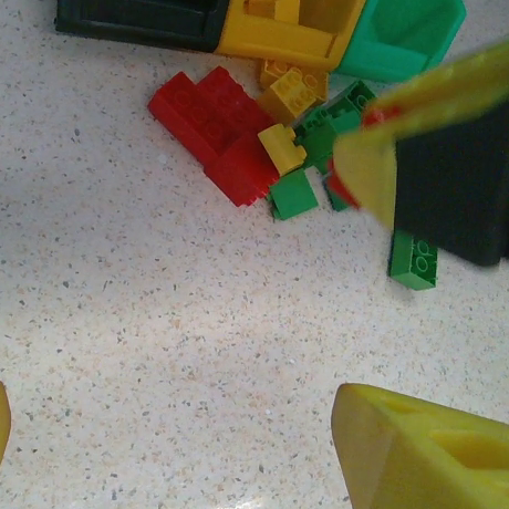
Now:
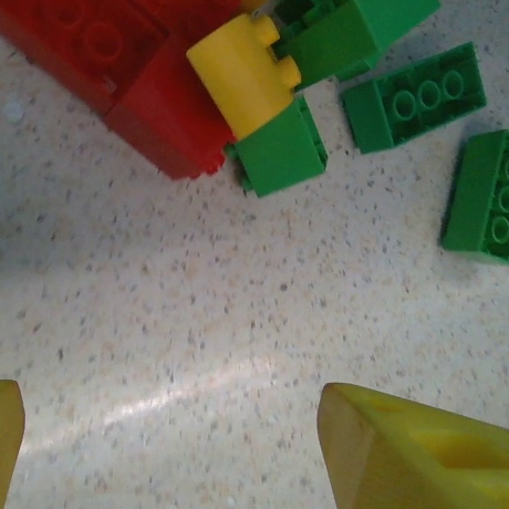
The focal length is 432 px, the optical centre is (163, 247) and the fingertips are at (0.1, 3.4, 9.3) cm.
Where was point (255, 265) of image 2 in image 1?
[280, 262]
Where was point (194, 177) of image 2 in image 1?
[249, 204]
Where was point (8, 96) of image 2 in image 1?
[161, 152]
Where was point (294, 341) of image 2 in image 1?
[304, 313]
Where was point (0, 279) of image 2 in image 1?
[148, 238]
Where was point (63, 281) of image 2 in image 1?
[179, 247]
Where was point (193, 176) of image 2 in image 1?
[249, 203]
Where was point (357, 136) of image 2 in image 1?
[334, 203]
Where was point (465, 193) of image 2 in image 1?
[398, 243]
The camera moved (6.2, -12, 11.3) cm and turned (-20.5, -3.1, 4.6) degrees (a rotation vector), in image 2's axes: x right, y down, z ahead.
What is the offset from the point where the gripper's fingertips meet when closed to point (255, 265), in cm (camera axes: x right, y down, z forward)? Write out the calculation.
In image 1: (280, 262)
Lens distortion: small
Without the rotation = (280, 262) rotated by (20.5, 3.1, -4.6) degrees = (308, 90)
Disparity in y = 90 - 265 = -175 px
Pixels from centre = 90 - 247 = -157 px
Depth = (focal length · move down - pixels from centre · move ahead) / disparity = (432 · (-12) - (-157) · 11.3) / (-175) = (-5184 - (-1774.1)) / (-175) = -3409.9 / (-175) = 19.5 cm
Right of the camera = (x - centre x) · depth / focal length = (255 - 163) · 19.5 / 432 = 4.2 cm
Down from the camera = (y - centre y) · depth / focal length = (265 - 247) · 19.5 / 432 = 0.8 cm
From the fingertips = (right, down, depth) - fingertips = (4.2, 0.8, 19.5) - (0.1, 3.4, 9.3) = (4.1, -2.6, 10.2) cm
If I closed now, would that point be between the fingertips? no
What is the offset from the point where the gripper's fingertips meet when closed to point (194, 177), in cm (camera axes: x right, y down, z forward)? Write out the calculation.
In image 1: (249, 204)
Lens distortion: small
Without the rotation = (249, 204) rotated by (20.5, 3.1, -4.6) degrees = (274, 24)
Disparity in y = 24 - 177 = -153 px
Pixels from centre = 24 - 247 = -223 px
Depth = (focal length · move down - pixels from centre · move ahead) / disparity = (432 · (-12) - (-223) · 11.3) / (-153) = (-5184 - (-2519.9)) / (-153) = -2664.1 / (-153) = 17.4 cm
Right of the camera = (x - centre x) · depth / focal length = (194 - 163) · 17.4 / 432 = 1.2 cm
Down from the camera = (y - centre y) · depth / focal length = (177 - 247) · 17.4 / 432 = -2.8 cm
From the fingertips = (right, down, depth) - fingertips = (1.2, -2.8, 17.4) - (0.1, 3.4, 9.3) = (1.1, -6.2, 8.1) cm
If I closed now, would that point be between the fingertips? no
